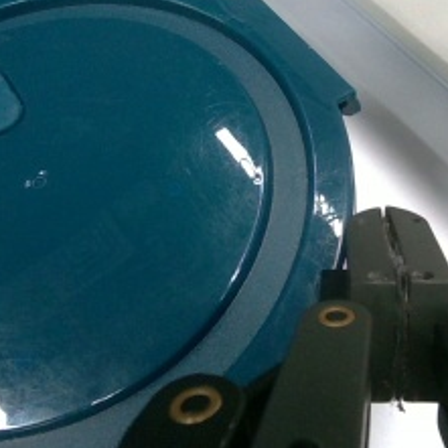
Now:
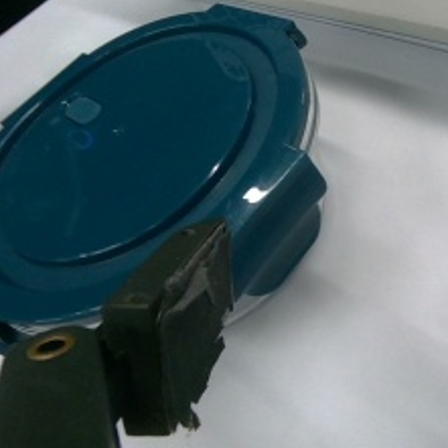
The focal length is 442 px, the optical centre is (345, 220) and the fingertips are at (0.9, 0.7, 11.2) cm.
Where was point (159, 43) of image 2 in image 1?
[149, 20]
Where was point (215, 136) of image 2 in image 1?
[201, 259]
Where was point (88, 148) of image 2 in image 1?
out of view
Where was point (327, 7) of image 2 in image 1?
[382, 11]
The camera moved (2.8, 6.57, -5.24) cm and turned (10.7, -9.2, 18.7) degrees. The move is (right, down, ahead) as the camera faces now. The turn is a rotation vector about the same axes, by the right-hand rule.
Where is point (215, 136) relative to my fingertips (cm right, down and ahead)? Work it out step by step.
Match in image 1: (201, 259)
Lens distortion: small
Without the rotation = (201, 259) rotated by (-10.7, 9.2, -18.7) degrees = (304, 374)
Shift in y = 374 - 136 = 238 px
Pixels from centre = 374 - 220 = 154 px
Depth = (focal length * move down - pixels from centre * move ahead) / shift = (442 * 6.57 - 154 * (-5.24)) / 238 = (2903.94 - (-806.96)) / 238 = 3710.9 / 238 = 15.6 cm
Right of the camera = (x - centre x) * depth / focal length = (215 - 345) * 15.6 / 442 = -4.6 cm
Down from the camera = (y - centre y) * depth / focal length = (136 - 220) * 15.6 / 442 = -3.0 cm
From the fingertips = (right, down, depth) - fingertips = (-4.6, -3.0, 15.6) - (0.9, 0.7, 11.2) = (-5.5, -3.7, 4.4) cm
Is that point where the fingertips would close? no
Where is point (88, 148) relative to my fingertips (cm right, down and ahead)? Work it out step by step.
Match in image 1: out of view, so can't triangulate
Estimated depth: about 16.6 cm
Right of the camera = (x - centre x) * depth / focal length = (88 - 345) * 16.6 / 442 = -9.7 cm
Down from the camera = (y - centre y) * depth / focal length = (148 - 220) * 16.6 / 442 = -2.7 cm
From the fingertips = (right, down, depth) - fingertips = (-9.7, -2.7, 16.6) - (0.9, 0.7, 11.2) = (-10.6, -3.4, 5.4) cm
Is that point where the fingertips would close? no
